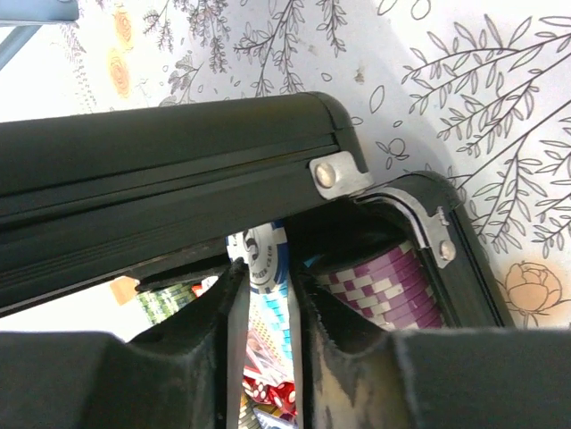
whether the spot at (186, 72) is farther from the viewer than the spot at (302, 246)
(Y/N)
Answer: Y
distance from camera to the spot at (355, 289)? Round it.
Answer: 12 cm
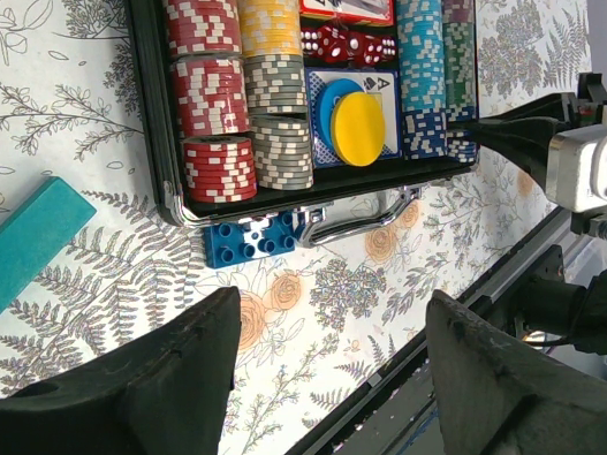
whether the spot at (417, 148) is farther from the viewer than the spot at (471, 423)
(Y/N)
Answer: Y
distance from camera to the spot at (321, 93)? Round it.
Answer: 32 cm
